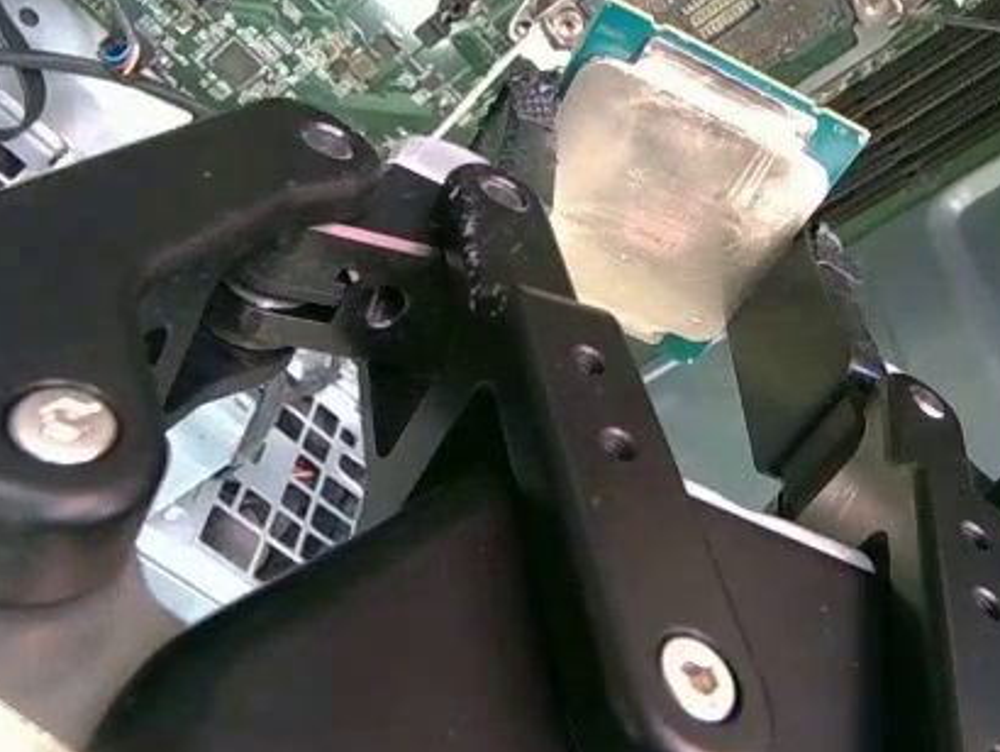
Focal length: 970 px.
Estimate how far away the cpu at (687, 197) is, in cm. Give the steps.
Real size ~ 4.0 cm
Edge pixels: (554, 125), (779, 248)
Size in pixels = sqrt((779 - 554)**2 + (248 - 125)**2) = 256 px
Distance = focal length * real size / size in pixels = 970 * 4.0 / 256 = 15.2 cm
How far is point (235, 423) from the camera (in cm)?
25.6
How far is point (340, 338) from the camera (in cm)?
10.5
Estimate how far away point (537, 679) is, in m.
0.065
